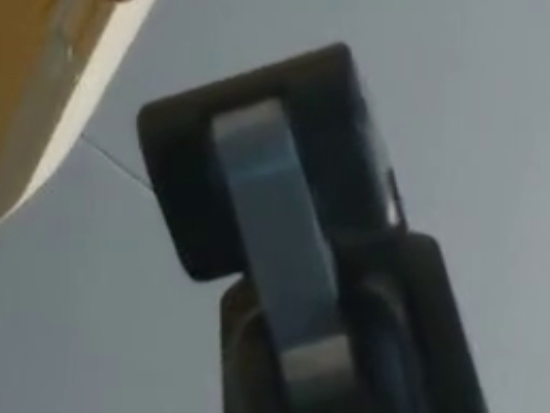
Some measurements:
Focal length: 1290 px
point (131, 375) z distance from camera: 1.27 meters
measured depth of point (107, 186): 1.26 meters
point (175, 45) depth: 1.24 meters
